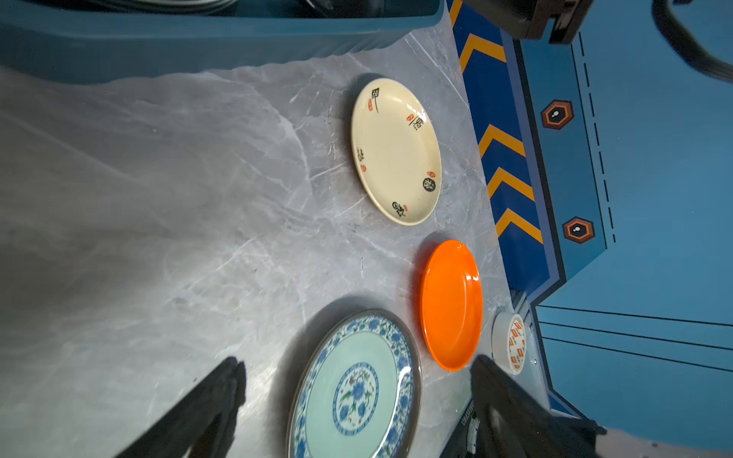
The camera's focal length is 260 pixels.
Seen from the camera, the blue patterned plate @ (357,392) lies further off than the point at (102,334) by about 10.0cm.
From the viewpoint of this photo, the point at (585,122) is 42.3cm away.
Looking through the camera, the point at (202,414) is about 6.7cm away.
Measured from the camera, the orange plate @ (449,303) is 34.3cm away.
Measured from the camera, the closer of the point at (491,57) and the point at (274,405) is the point at (274,405).
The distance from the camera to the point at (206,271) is 16.5cm.
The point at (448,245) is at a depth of 33.4cm.
